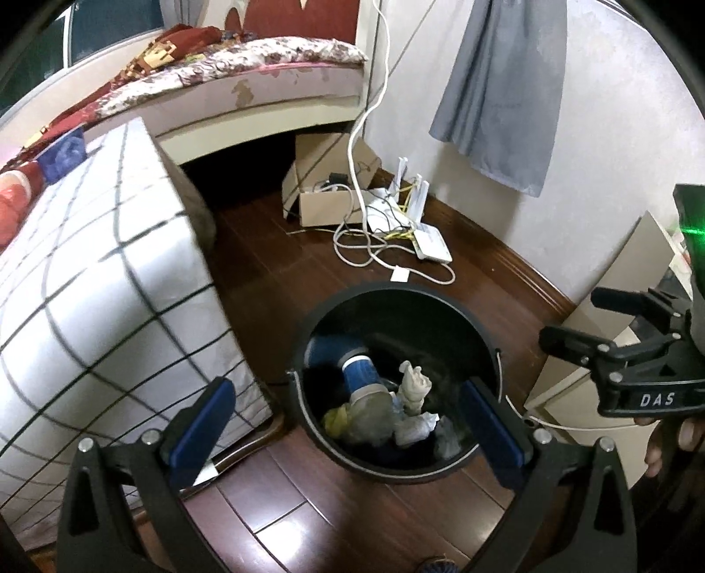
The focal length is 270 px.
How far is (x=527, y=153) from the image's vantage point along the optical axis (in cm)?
37.6

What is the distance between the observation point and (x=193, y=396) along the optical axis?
158mm

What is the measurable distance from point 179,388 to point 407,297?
0.28 metres

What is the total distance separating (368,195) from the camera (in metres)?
0.75

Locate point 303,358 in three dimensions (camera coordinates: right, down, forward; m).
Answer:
(-0.041, 0.059, 0.271)

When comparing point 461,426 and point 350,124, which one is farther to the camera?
point 350,124

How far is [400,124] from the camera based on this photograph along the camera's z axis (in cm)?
74.8

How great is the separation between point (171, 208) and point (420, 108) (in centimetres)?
85.4

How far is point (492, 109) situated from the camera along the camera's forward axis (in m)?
0.38

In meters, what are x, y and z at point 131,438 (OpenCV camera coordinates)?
(-0.156, 0.101, 0.133)

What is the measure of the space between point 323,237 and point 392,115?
0.50m

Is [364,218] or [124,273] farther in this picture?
[364,218]

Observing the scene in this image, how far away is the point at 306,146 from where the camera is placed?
809mm

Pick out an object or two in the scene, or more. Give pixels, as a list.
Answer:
- checked cover (102, 282)

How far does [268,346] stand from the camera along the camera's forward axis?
1.754ft

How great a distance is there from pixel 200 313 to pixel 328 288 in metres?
0.53

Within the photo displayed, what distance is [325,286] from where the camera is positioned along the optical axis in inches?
25.47

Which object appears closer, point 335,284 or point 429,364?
point 429,364
